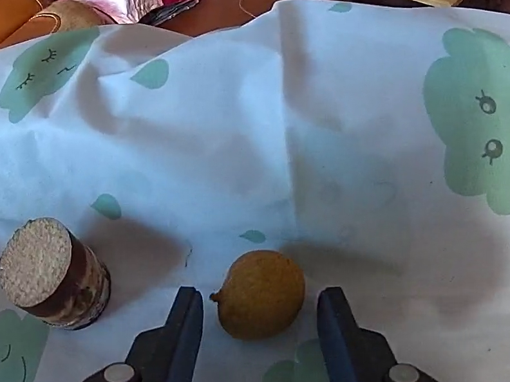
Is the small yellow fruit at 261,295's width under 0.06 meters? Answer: yes
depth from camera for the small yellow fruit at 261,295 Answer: 110 millimeters
